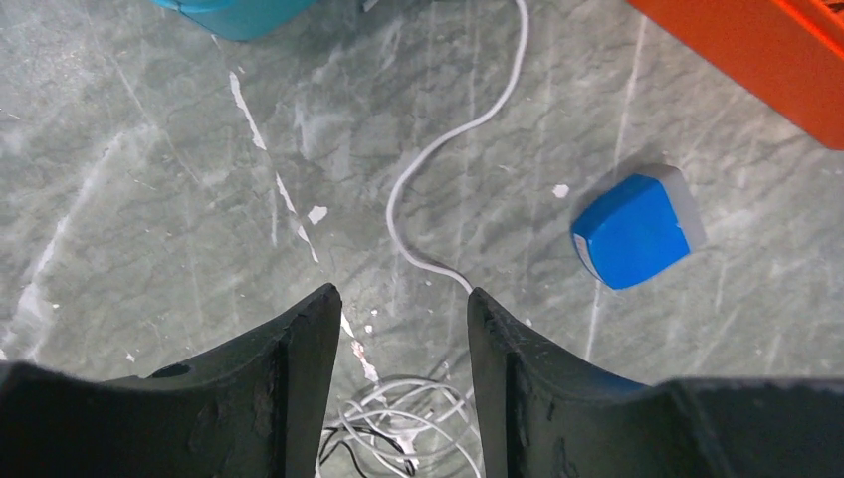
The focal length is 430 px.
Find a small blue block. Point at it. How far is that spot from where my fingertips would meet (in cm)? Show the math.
Where the fingertips would meet: pixel (403, 292), depth ≈ 14.9 cm
Small blue block: pixel (637, 229), depth ≈ 19.2 cm
Forward = object depth − fingertip depth = 19.2 − 14.9 = 4.3 cm
Right of the fingertips ≈ 10.3 cm
Down from the fingertips ≈ -2.3 cm
Distance = √(forward² + right² + down²) = √(4.3² + 10.3² + (-2.3)²) = 11.4 cm
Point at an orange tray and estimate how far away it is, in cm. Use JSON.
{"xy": [771, 40], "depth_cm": 16.1}
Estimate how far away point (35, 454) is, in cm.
3.4
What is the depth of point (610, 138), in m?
0.199
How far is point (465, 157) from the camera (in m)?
0.190
